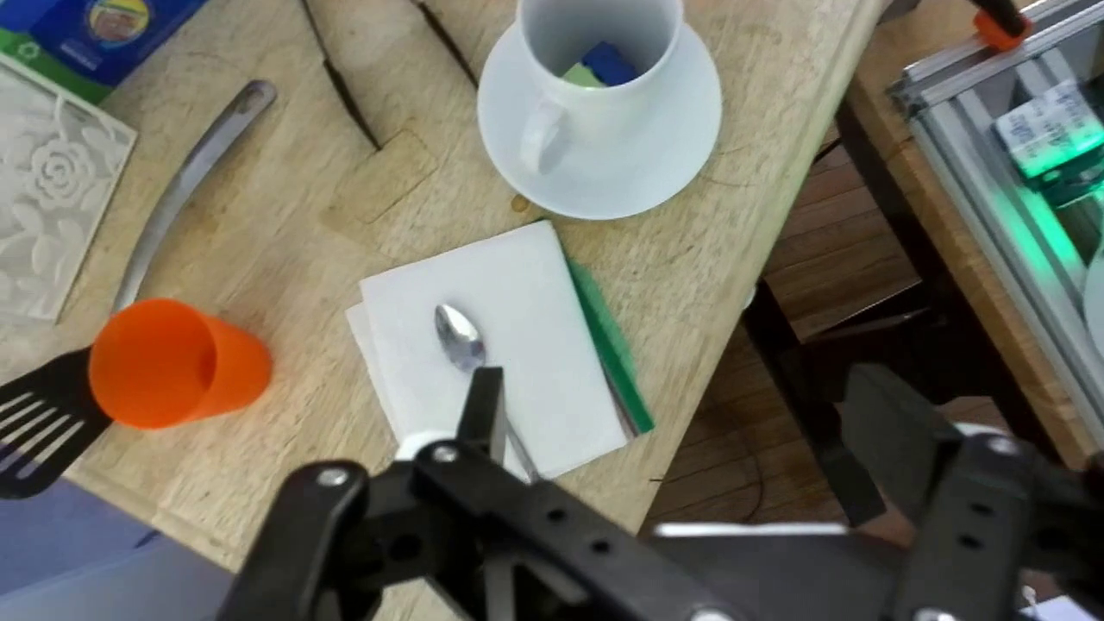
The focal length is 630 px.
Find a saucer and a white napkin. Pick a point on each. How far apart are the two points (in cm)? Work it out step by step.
Saucer: pixel (676, 164), depth ≈ 44.2 cm
White napkin: pixel (536, 275), depth ≈ 44.8 cm
Offset across the image ≈ 12.5 cm
Depth offset = 44.8 - 44.2 = 0.6 cm
Straight-line distance = √(offset across the image² + depth offset²) = √(12.5² + 0.6²) = 12.5 cm
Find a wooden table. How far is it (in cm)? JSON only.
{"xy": [285, 234], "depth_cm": 47.0}
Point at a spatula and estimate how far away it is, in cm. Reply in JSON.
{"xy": [164, 214], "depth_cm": 44.4}
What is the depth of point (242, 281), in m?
0.466
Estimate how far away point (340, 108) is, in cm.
48.0
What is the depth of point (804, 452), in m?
1.305
